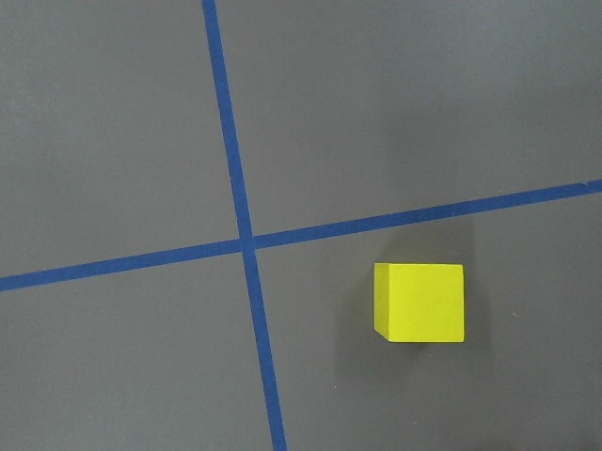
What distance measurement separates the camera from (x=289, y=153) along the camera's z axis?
33.3 centimetres

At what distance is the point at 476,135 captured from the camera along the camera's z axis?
33.9cm

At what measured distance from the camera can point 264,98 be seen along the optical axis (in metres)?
0.33

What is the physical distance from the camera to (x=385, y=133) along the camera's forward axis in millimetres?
336

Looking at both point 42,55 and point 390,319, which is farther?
point 42,55

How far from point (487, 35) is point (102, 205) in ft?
1.06

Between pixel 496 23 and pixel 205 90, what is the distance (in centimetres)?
23.3

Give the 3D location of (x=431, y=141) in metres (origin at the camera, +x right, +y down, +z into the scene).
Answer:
(0.101, -0.067, 0.338)

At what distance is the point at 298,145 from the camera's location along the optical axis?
13.12 inches

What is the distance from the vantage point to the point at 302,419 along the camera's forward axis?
32.7cm

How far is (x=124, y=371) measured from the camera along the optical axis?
32.3 cm

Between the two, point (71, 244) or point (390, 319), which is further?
point (71, 244)

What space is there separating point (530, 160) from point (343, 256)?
16.5 centimetres

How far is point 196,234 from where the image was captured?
1.076 feet

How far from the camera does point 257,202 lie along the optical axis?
33.1cm

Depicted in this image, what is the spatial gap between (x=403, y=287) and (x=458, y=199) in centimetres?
9.8

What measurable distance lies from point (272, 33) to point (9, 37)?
7.78 inches

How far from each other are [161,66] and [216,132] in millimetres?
66

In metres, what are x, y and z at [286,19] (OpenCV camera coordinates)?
(-0.011, -0.160, 0.336)

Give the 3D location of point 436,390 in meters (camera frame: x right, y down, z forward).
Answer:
(0.104, 0.124, 0.333)
